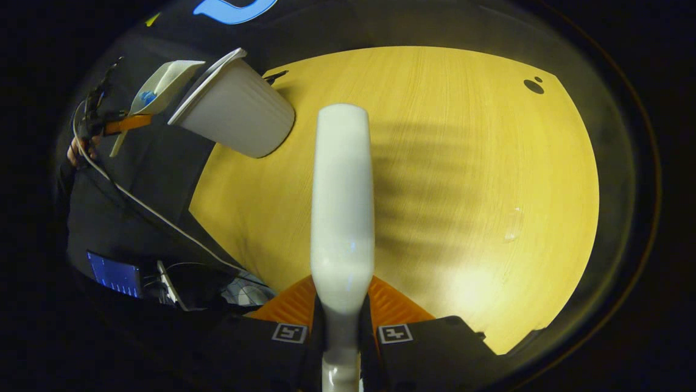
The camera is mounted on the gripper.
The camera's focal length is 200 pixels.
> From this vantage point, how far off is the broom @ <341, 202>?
Around 0.097 m
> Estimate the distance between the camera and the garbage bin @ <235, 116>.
Around 0.306 m
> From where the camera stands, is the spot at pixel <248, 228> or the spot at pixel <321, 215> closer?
The spot at pixel <321, 215>
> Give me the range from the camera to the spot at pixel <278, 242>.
Around 0.356 m
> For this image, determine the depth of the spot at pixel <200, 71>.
Around 0.384 m
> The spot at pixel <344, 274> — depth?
Around 0.088 m
